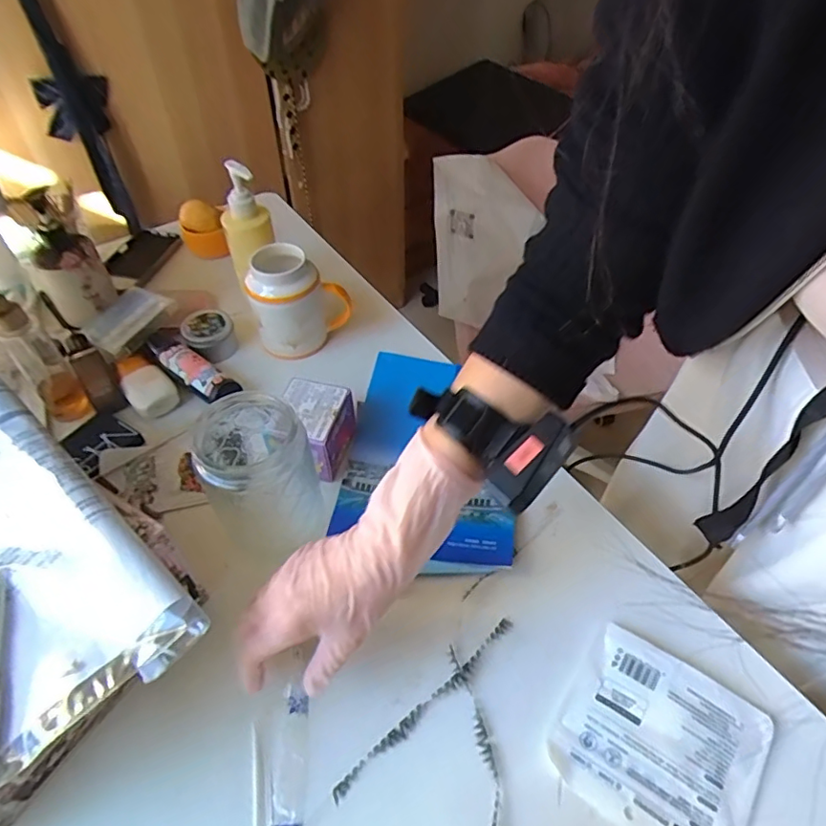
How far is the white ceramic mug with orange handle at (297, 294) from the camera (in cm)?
67.5
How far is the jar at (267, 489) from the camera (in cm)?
50.6
